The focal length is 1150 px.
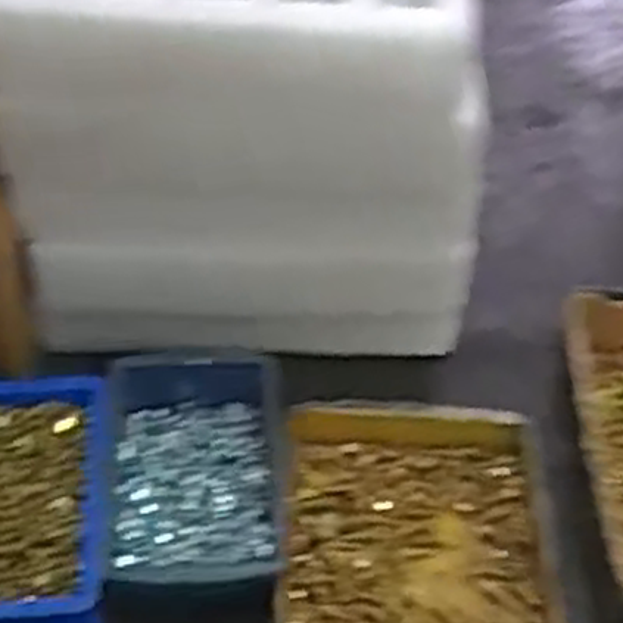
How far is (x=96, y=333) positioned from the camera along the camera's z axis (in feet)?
2.322

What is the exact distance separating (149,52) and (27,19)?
0.195 ft

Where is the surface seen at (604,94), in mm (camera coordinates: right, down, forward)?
(252, -186, 985)

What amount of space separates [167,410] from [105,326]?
70 mm

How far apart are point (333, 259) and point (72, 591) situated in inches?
9.07

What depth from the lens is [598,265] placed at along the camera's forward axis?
2.835 feet

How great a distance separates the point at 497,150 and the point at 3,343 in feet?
1.399

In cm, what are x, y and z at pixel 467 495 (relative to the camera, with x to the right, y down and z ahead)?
(8.8, 10.3, 65.7)

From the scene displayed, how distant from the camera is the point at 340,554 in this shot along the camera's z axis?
0.623 meters

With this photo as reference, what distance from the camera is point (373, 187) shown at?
61.5 centimetres

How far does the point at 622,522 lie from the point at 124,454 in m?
0.278

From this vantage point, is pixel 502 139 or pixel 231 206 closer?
pixel 231 206

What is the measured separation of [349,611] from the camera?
0.604m

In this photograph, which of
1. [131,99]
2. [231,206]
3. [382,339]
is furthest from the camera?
[382,339]

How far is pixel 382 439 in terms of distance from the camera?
669 mm

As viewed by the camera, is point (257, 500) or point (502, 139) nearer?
point (257, 500)

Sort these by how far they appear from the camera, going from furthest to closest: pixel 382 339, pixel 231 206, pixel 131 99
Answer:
pixel 382 339, pixel 231 206, pixel 131 99

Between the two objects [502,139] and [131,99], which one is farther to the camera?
[502,139]

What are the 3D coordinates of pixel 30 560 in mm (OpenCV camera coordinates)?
(-141, 125, 585)

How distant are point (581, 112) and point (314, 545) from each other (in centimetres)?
50.7

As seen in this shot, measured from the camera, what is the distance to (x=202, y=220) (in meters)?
0.629

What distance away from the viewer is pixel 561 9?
104.4 centimetres

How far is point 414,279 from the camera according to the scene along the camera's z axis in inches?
26.68
